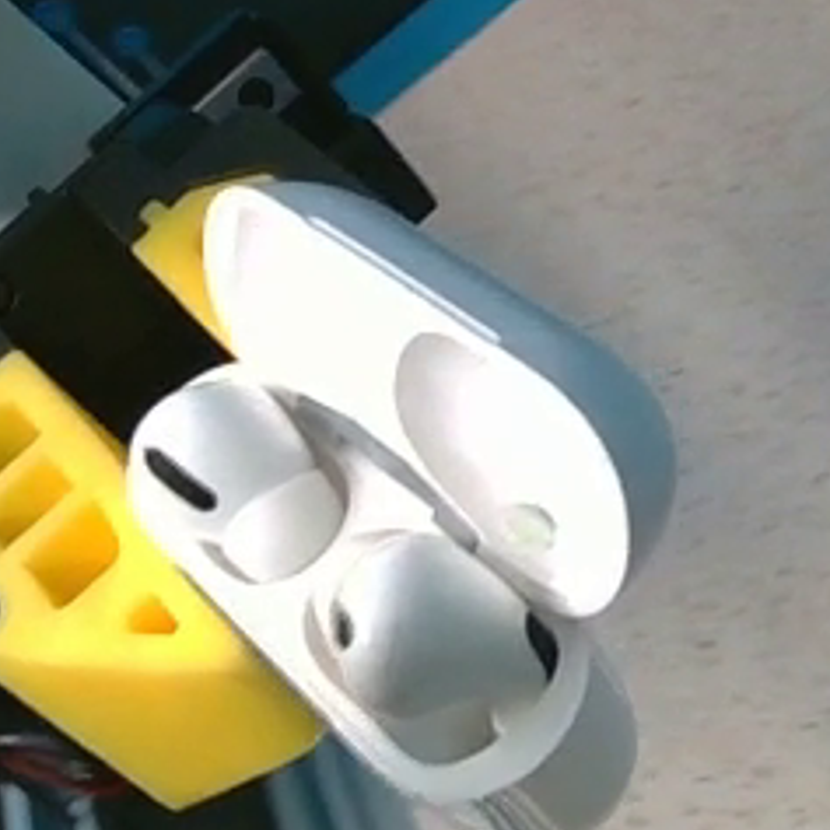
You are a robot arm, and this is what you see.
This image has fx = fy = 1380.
Hey, how wide's the earbud at (225, 471) in mm? Roughly is fine. Format: JSON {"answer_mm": 15}
How long is the earbud at (225, 471) physically in mm? Roughly is fine. Format: JSON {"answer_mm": 21}
Where along the depth axis is the earbud at (225, 471), counting from the camera in mm? Roughly is fine. Format: JSON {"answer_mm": 128}
